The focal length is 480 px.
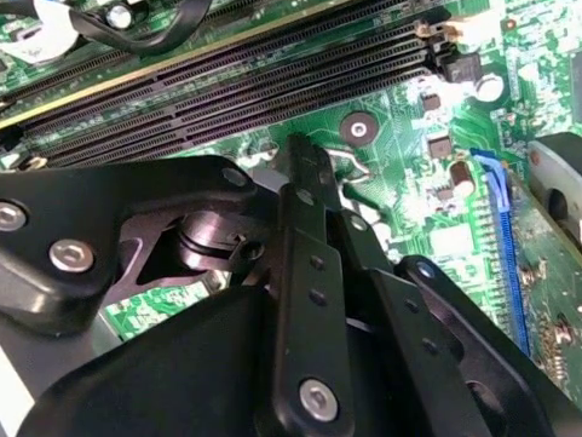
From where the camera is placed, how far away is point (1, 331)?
0.217 ft

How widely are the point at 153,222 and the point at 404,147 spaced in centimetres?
9.1

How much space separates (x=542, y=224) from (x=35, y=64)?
0.15 meters

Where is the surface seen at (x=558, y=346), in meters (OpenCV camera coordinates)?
(0.076, 0.036, 0.141)

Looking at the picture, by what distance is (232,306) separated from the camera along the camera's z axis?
0.08m

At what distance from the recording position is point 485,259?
0.18 meters

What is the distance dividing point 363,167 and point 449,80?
45mm

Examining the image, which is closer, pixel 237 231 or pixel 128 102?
pixel 237 231

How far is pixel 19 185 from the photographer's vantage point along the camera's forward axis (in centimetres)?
7.6

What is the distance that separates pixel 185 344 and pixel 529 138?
127 mm

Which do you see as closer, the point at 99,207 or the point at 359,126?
the point at 99,207

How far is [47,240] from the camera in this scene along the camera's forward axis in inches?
2.77

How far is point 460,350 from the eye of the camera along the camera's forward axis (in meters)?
0.11

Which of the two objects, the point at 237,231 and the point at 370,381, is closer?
the point at 370,381

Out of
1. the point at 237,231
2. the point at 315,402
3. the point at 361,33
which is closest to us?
the point at 315,402

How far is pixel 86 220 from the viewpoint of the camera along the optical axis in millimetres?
78

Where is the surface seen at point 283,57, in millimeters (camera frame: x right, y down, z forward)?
(-2, -48, 139)

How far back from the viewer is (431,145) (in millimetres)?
152

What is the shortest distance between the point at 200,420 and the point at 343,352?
24 mm

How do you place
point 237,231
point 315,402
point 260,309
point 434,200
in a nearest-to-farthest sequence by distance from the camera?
1. point 315,402
2. point 260,309
3. point 237,231
4. point 434,200

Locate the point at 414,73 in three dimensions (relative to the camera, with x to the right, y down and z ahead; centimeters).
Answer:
(3.5, -4.1, 13.5)

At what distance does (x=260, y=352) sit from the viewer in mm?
75

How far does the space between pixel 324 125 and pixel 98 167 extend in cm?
8.1
